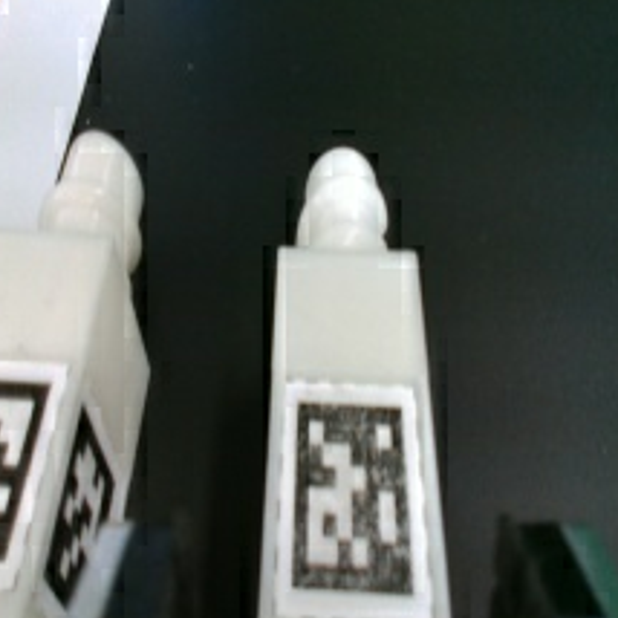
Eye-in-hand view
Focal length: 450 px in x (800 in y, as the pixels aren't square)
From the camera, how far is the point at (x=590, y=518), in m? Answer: The point at (x=590, y=518) sits about 0.110m away.
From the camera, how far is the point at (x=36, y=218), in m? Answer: The point at (x=36, y=218) sits about 0.143m away.
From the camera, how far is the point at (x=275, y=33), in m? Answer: The point at (x=275, y=33) sits about 0.184m away.
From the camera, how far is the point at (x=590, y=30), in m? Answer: The point at (x=590, y=30) sits about 0.186m away.
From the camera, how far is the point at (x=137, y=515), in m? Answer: The point at (x=137, y=515) sits about 0.109m away.
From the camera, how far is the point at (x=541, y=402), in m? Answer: The point at (x=541, y=402) sits about 0.121m away.
